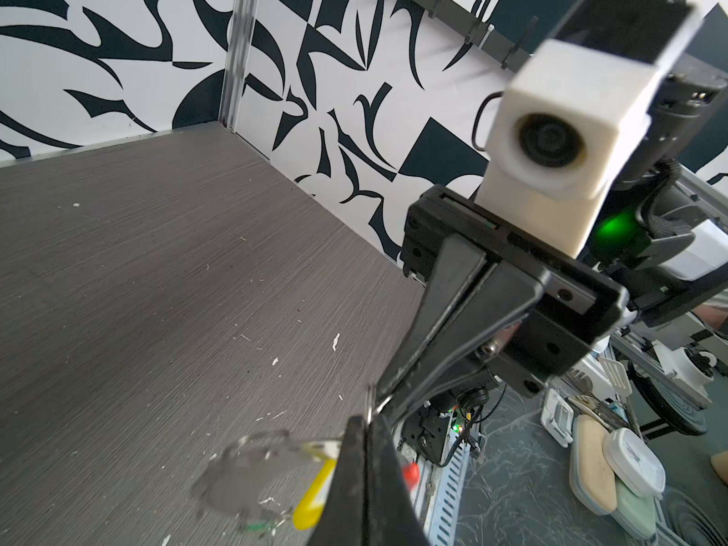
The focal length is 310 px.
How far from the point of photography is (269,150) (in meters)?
0.836

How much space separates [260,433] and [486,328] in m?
0.379

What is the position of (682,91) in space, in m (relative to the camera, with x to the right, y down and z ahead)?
(0.139, -0.074, 0.129)

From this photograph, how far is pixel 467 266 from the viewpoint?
13.2cm

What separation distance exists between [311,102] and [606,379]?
932 millimetres

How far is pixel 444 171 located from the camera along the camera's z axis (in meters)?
0.666

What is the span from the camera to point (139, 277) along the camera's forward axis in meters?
0.455

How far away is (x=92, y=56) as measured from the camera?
50.3 cm

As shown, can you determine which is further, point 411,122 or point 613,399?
point 613,399

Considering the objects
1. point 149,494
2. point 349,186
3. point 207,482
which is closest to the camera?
point 149,494

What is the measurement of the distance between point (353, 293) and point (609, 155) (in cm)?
56.5

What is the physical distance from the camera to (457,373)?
149 millimetres

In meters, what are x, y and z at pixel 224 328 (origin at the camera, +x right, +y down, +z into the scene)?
(-0.211, 0.078, 0.466)

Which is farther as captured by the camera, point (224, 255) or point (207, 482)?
point (224, 255)

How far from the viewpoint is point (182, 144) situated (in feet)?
2.198

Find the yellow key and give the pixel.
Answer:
[313, 496]

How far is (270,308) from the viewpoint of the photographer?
522 millimetres

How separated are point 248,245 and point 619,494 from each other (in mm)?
801
